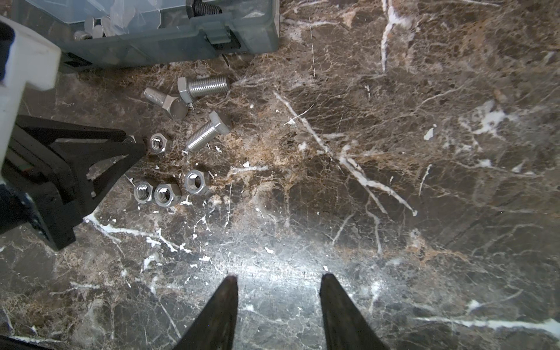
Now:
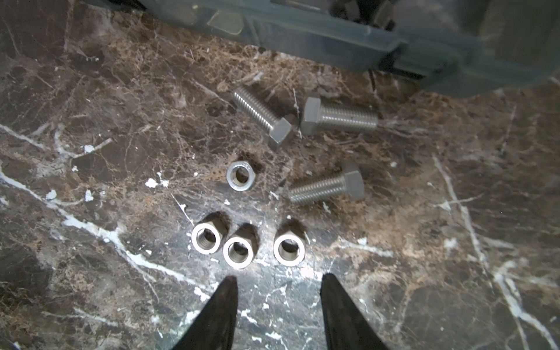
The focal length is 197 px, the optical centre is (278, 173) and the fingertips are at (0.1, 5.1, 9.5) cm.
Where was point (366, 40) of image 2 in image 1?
[182, 34]
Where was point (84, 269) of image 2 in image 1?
[75, 248]
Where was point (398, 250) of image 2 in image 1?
[270, 163]
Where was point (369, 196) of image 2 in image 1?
[242, 131]
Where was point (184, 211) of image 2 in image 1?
[132, 183]
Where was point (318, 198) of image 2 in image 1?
[204, 142]
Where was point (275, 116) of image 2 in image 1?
[166, 97]
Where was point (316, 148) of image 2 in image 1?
[203, 112]
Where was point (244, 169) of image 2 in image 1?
[158, 139]
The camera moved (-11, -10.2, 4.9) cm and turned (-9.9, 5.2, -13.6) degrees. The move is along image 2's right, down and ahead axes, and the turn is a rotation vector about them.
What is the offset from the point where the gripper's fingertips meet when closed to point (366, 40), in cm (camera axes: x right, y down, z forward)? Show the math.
Match in image 1: (182, 34)
Lens distortion: small
With the camera's turn undone = (182, 34) rotated by (9.9, -5.2, 13.6) degrees = (189, -61)
Shift in x = 189 - 366 = -177 px
Pixels from centre = 189 - 278 = -89 px
Depth = (focal length * move right - pixels from centre * move ahead) / shift = (197 * (-11) - (-89) * 4.9) / (-177) = (-2167 - (-436.1)) / (-177) = -1730.9 / (-177) = 9.8 cm
Right of the camera ≈ 4.3 cm
Down from the camera ≈ -6.1 cm
From the fingertips = (right, down, depth) - fingertips = (4.3, -6.1, 9.8) - (0.1, 5.1, 9.5) = (4.2, -11.2, 0.3) cm
Between the fingers? no
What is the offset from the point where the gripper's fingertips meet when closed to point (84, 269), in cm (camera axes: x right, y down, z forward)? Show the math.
Match in image 1: (75, 248)
Lens distortion: small
With the camera's turn undone = (75, 248) rotated by (9.9, -5.2, 13.6) degrees = (32, 163)
Shift in y = 163 - 269 = -106 px
Pixels from centre = 163 - 173 = -10 px
Depth = (focal length * move down - pixels from centre * move ahead) / shift = (197 * (-10.2) - (-10) * 4.9) / (-106) = (-2009.4 - (-49)) / (-106) = -1960.4 / (-106) = 18.5 cm
Right of the camera ≈ -18.3 cm
Down from the camera ≈ 8.4 cm
From the fingertips = (right, down, depth) - fingertips = (-18.3, 8.4, 18.5) - (0.1, 5.1, 9.5) = (-18.4, 3.3, 9.0) cm
Between the fingers? no
